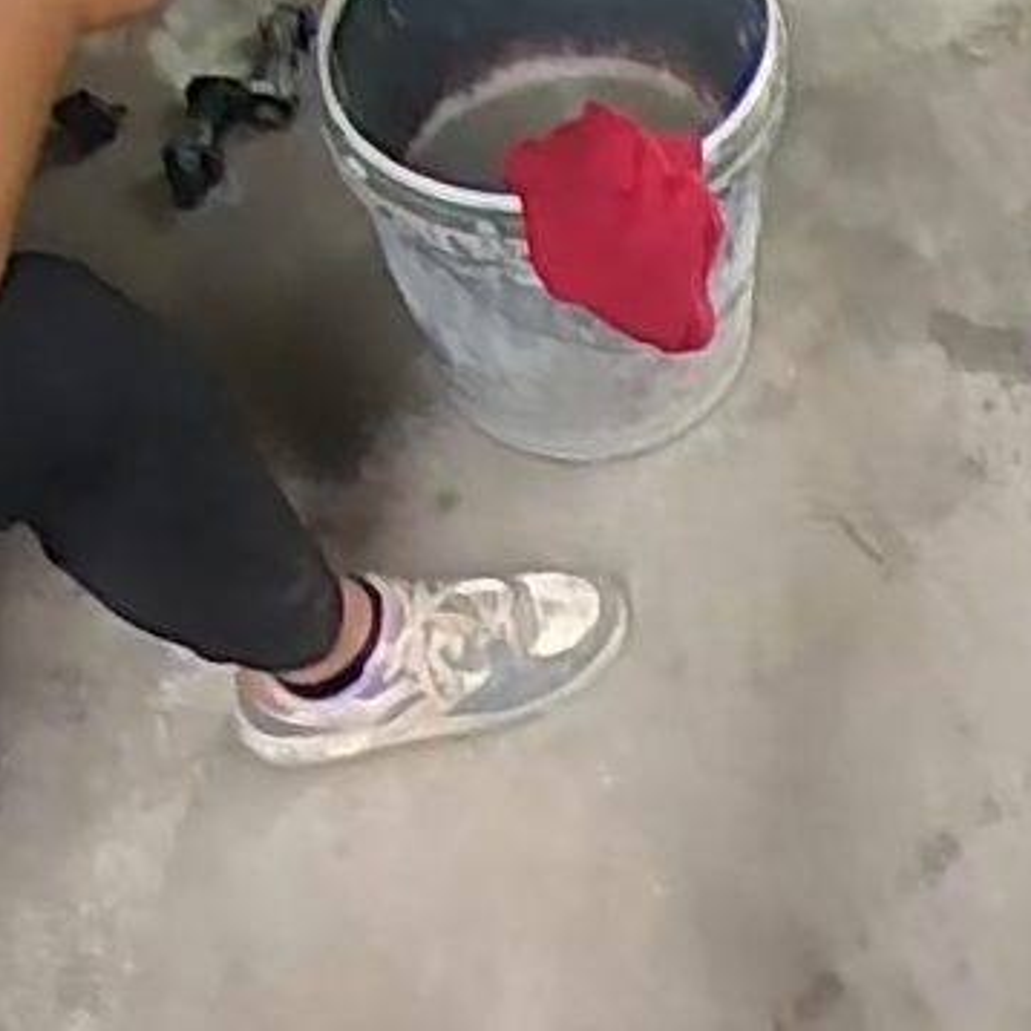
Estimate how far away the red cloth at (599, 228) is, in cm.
117.5
